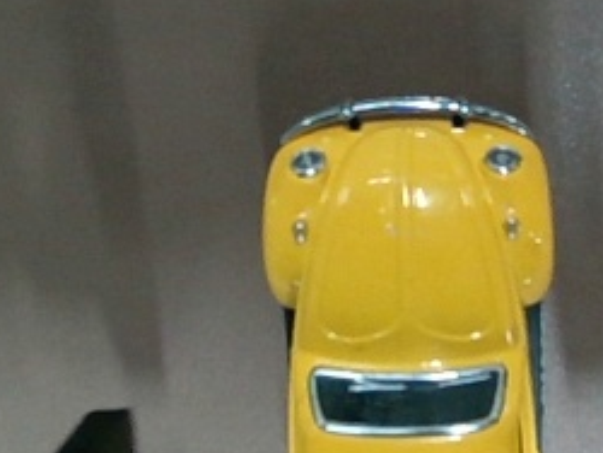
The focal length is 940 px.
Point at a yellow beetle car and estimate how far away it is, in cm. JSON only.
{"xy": [413, 403], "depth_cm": 12.4}
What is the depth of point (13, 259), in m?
0.16
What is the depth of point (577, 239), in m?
0.16
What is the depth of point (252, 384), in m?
0.17
